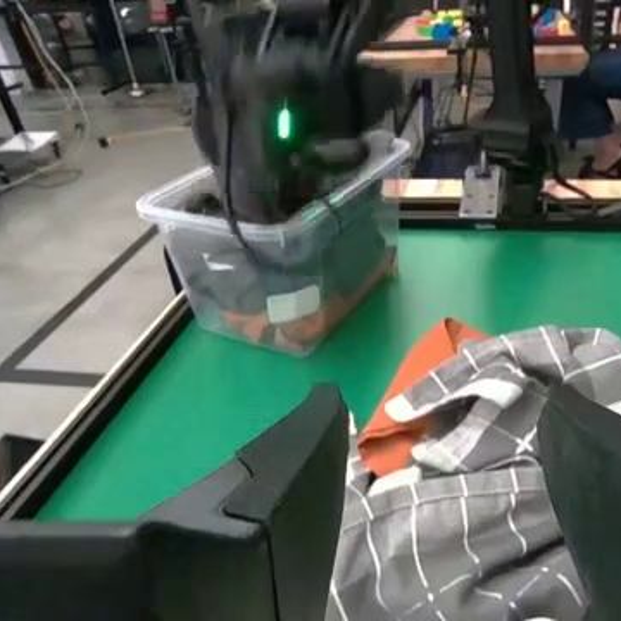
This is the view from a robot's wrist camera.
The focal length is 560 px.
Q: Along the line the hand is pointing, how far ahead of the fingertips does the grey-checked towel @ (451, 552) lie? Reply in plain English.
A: The remaining forward travel before the fingers are even with the grey-checked towel @ (451, 552) is 12.7 cm.
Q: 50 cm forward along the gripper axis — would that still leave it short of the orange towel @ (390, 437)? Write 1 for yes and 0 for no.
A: 0
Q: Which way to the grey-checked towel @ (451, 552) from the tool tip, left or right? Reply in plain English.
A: The lateral correction needed for the grey-checked towel @ (451, 552) is to the right.
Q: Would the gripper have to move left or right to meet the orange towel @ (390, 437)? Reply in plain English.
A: The side of the gripper that the orange towel @ (390, 437) is on is the left.
